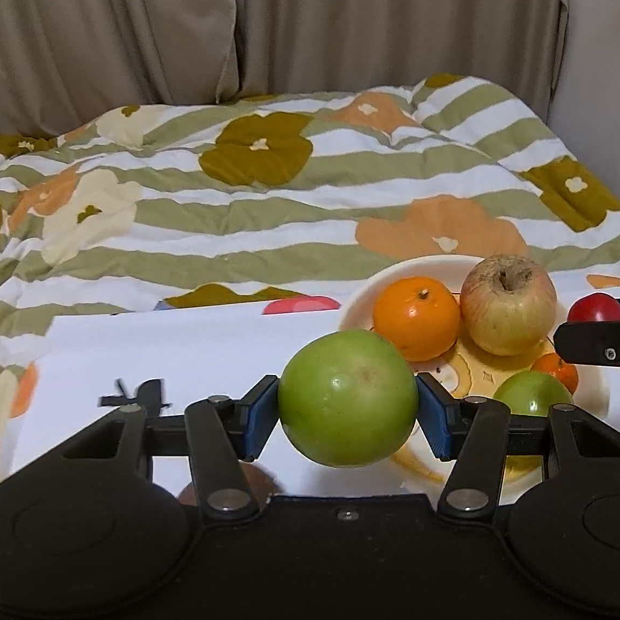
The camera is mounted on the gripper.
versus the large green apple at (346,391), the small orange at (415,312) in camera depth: farther
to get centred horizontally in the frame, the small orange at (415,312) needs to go left.
